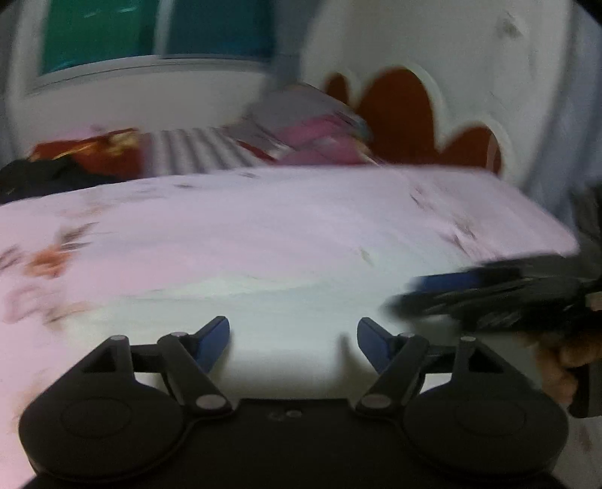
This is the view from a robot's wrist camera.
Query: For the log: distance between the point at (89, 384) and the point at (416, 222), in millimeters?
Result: Roughly 420 millimeters in a straight line.
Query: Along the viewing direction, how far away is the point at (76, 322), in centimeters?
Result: The depth is 16.0 centimeters.
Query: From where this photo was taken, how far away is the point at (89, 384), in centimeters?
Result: Around 5.5 centimeters.
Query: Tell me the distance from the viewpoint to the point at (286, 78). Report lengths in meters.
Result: 1.565 meters, roughly.
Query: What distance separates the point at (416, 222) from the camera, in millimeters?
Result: Estimated at 391 millimeters.
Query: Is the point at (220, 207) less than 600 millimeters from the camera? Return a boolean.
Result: true
